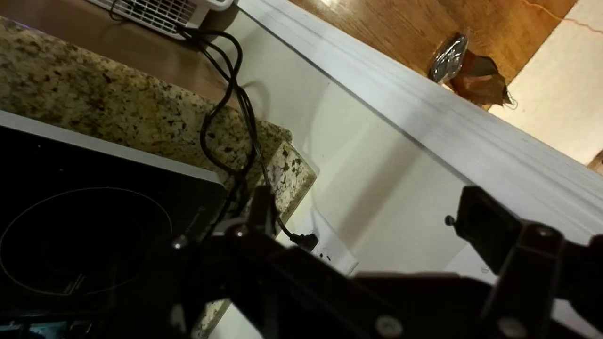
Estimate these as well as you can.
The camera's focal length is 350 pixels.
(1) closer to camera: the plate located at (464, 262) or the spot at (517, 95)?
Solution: The plate located at (464, 262).
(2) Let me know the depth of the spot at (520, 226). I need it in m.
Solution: About 0.13 m.
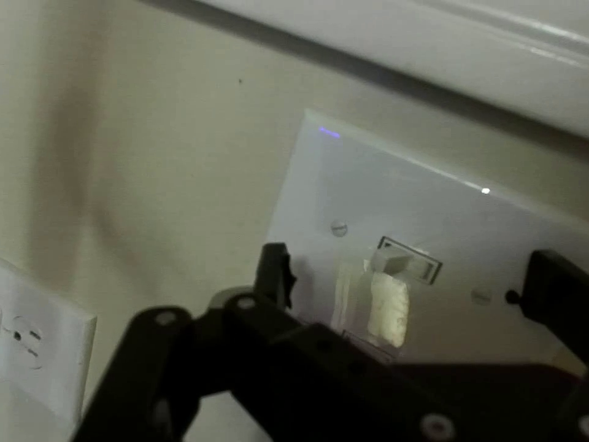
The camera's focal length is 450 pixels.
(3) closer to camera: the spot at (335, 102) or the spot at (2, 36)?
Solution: The spot at (335, 102).
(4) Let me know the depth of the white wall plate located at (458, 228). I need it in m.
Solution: About 0.16 m.
